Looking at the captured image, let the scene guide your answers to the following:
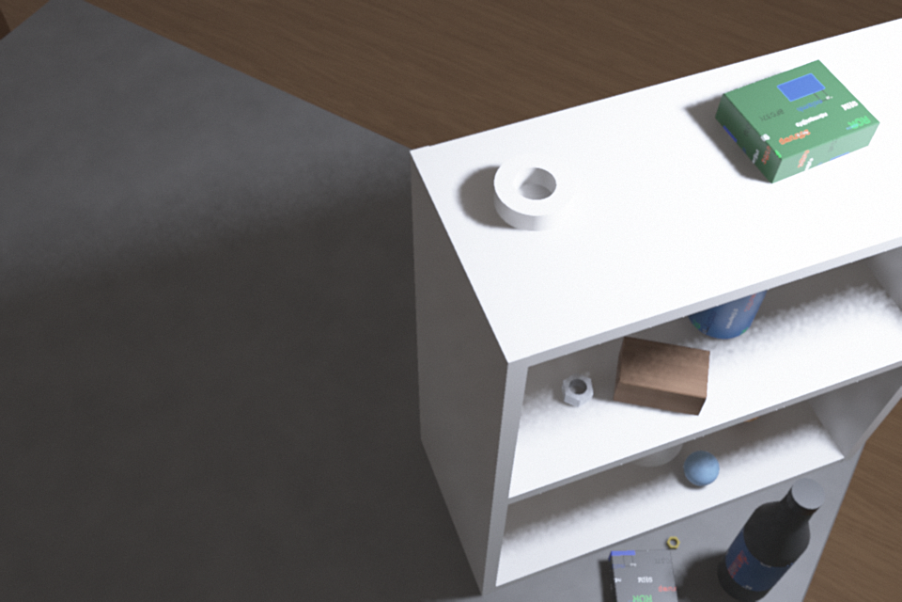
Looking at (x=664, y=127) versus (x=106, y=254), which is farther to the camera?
(x=106, y=254)

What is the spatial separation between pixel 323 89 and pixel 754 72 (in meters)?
1.787

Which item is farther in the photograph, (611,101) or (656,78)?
(656,78)

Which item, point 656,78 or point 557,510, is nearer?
point 557,510

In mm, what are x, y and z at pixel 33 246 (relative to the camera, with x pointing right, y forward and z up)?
(-565, 1345, 73)

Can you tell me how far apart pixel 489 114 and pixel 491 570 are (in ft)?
5.237

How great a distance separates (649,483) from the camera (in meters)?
1.146

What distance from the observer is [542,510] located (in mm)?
1126

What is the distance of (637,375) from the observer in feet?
2.957

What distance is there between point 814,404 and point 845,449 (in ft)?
0.212

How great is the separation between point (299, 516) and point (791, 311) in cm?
58.3

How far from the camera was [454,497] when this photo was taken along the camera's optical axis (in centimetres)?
107.1

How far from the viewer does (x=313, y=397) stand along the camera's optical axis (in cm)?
122.1

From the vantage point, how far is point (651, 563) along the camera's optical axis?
3.546 feet

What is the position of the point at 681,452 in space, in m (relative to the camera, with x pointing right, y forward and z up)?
(0.271, 1.167, -0.178)

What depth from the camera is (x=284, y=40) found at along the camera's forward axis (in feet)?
8.462

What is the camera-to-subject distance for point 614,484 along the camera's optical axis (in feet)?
3.754
